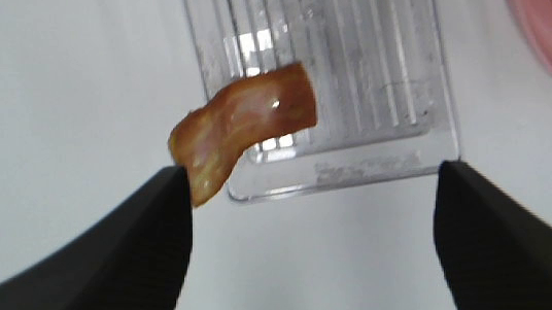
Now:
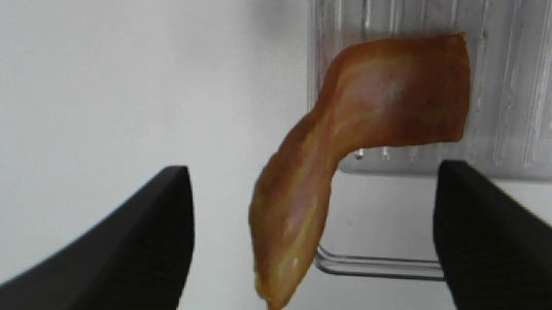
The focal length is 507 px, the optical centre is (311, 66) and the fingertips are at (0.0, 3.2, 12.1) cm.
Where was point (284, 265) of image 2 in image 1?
[198, 181]
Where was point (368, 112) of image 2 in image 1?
[257, 119]
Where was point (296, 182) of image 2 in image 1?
[197, 139]
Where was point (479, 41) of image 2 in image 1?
[311, 65]
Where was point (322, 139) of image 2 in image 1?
[217, 124]
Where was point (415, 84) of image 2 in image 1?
[281, 97]
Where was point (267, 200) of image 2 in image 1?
[178, 142]
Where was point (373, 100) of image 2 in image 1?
[259, 112]
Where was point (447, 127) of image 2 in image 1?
[306, 118]
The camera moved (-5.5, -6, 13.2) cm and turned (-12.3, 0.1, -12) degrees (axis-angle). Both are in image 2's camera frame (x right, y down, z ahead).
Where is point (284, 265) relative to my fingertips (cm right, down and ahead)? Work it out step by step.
Same point in image 1: (198, 181)
Lens distortion: small
Without the rotation = (198, 181) rotated by (12.3, -0.1, 12) degrees = (190, 46)
Disparity in y = 46 - 265 = -219 px
Pixels from centre = 46 - 66 = -20 px
Depth = (focal length * move down - pixels from centre * move ahead) / disparity = (507 * (-6) - (-20) * 13.2) / (-219) = (-3042 - (-264)) / (-219) = -2778 / (-219) = 12.7 cm
Right of the camera = (x - centre x) * depth / focal length = (284 - 311) * 12.7 / 507 = -0.7 cm
Down from the camera = (y - centre y) * depth / focal length = (265 - 66) * 12.7 / 507 = 5.0 cm
From the fingertips = (right, down, depth) - fingertips = (-0.7, 5.0, 12.7) - (0.0, 3.2, 12.1) = (-0.7, 1.8, 0.6) cm
Between the fingers? no
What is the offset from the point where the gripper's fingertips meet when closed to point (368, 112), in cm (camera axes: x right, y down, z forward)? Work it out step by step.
Same point in image 1: (257, 119)
Lens distortion: small
Without the rotation = (257, 119) rotated by (12.3, -0.1, 12) degrees = (257, -2)
Disparity in y = -2 - 112 = -114 px
Pixels from centre = -2 - 66 = -68 px
Depth = (focal length * move down - pixels from centre * move ahead) / disparity = (507 * (-6) - (-68) * 13.2) / (-114) = (-3042 - (-897.6)) / (-114) = -2144.4 / (-114) = 18.8 cm
Right of the camera = (x - centre x) * depth / focal length = (368 - 311) * 18.8 / 507 = 2.1 cm
Down from the camera = (y - centre y) * depth / focal length = (112 - 66) * 18.8 / 507 = 1.7 cm
From the fingertips = (right, down, depth) - fingertips = (2.1, 1.7, 18.8) - (0.0, 3.2, 12.1) = (2.1, -1.5, 6.7) cm
Between the fingers? no
